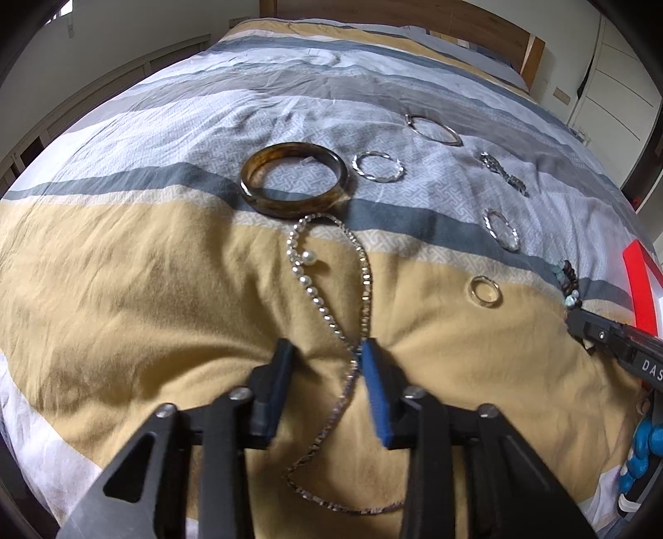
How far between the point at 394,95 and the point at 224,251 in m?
0.322

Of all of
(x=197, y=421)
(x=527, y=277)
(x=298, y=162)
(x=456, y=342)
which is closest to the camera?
(x=197, y=421)

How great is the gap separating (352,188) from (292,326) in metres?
0.100

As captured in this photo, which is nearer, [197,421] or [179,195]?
[197,421]

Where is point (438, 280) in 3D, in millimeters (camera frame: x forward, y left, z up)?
(125, -58, -1)

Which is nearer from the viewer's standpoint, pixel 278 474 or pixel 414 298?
pixel 278 474

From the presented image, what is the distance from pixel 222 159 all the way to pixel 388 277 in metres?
0.144

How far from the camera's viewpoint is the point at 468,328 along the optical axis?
0.110m

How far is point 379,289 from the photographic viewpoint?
0.399 feet

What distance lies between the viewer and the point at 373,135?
0.200 meters

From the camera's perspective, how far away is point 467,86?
45.7 centimetres

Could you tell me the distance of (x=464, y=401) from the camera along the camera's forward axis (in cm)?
9.0

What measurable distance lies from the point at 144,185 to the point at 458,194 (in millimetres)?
237

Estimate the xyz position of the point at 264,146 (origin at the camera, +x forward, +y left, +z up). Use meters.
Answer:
(0.178, 0.050, 0.105)

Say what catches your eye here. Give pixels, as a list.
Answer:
- brown bangle (294, 178)
- silver watch-like chain (503, 174)
- wooden headboard (476, 25)
- small gold ring (484, 291)
- red tray (640, 285)
- pearl-and-chain necklace (331, 314)

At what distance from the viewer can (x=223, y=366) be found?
94mm

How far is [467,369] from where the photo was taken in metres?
0.098

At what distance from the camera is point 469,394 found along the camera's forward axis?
3.62 inches
